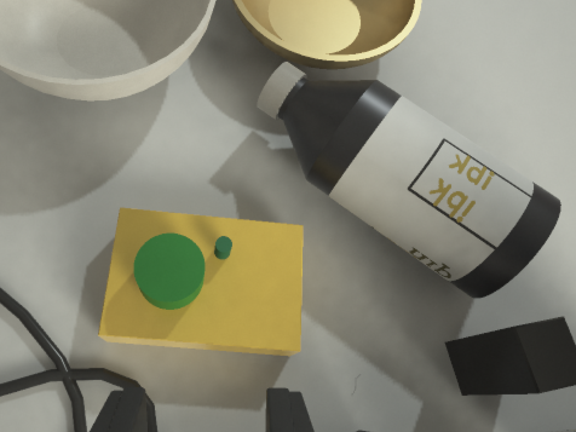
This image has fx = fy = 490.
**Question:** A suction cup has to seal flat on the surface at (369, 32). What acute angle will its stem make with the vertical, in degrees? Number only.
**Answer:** 33

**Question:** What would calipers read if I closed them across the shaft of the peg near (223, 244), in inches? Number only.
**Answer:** 0.3

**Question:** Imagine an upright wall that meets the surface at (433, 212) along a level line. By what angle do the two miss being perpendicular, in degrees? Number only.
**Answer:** 46

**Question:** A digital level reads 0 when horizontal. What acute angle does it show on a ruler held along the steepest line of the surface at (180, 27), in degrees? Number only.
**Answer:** 47

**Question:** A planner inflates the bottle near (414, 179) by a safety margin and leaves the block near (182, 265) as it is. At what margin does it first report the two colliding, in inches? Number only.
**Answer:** 0.9

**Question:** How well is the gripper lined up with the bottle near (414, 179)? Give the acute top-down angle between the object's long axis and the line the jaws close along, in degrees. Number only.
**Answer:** 37

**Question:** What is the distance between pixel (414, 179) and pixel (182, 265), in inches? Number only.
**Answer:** 4.6

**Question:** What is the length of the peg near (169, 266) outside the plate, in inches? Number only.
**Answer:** 0.8

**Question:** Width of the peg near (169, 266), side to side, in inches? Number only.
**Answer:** 1.3

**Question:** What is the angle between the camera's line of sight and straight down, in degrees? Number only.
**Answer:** 24

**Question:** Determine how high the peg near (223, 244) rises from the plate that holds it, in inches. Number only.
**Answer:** 0.5

